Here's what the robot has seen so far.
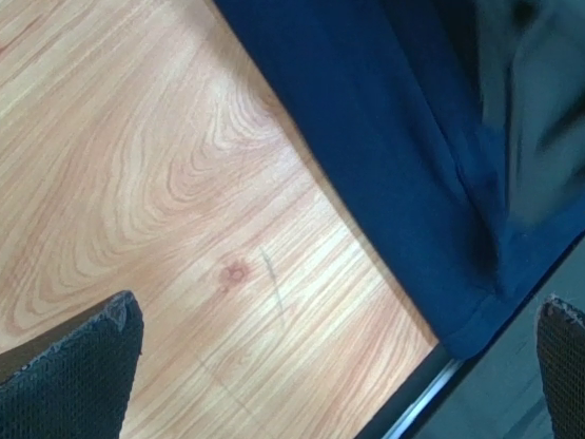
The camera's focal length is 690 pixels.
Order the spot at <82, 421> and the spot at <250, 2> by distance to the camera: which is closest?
the spot at <82, 421>
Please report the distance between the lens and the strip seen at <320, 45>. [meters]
0.330 m
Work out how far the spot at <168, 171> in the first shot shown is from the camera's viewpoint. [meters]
0.313 m
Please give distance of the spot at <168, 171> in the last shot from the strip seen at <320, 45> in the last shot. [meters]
0.094 m
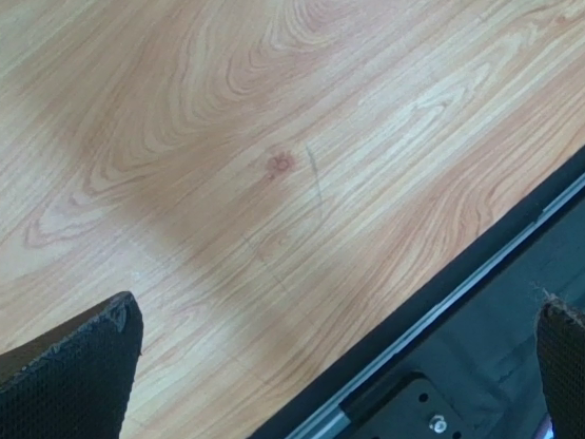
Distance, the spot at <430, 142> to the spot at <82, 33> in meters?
0.193 m
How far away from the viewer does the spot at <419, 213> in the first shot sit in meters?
0.360 m
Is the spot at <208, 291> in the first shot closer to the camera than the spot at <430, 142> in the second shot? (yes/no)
yes
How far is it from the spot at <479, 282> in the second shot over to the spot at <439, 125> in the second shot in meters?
0.104 m
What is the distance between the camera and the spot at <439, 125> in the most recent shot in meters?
0.389 m
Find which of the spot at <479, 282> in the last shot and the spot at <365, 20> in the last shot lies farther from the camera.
the spot at <479, 282> in the last shot
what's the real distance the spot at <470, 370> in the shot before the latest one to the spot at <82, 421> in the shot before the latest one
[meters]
0.311 m
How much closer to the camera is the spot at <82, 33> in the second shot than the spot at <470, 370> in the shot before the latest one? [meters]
0.057 m
